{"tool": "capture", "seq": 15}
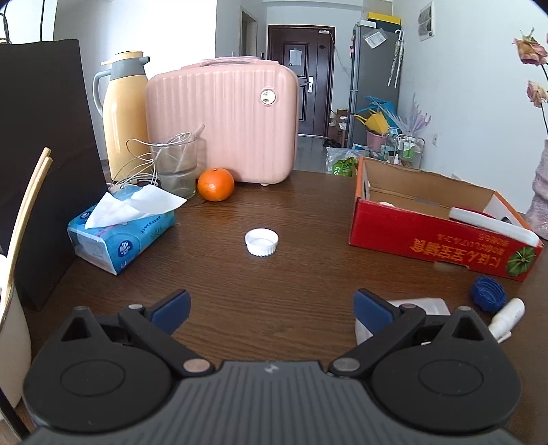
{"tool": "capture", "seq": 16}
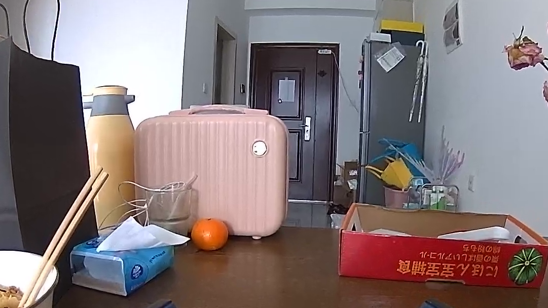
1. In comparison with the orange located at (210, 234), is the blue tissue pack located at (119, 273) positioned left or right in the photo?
Left.
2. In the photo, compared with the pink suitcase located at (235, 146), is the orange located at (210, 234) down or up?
Down.
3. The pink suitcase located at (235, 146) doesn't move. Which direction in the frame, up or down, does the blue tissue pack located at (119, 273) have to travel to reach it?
Up.
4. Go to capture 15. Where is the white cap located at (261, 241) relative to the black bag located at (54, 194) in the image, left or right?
Right.
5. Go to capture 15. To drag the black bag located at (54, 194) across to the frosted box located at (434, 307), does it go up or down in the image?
Down.
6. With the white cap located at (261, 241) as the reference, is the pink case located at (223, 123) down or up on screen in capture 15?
Up.
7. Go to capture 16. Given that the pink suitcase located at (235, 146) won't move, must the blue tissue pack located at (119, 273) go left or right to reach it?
Right.
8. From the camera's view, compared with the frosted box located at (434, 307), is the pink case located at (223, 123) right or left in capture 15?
Left.
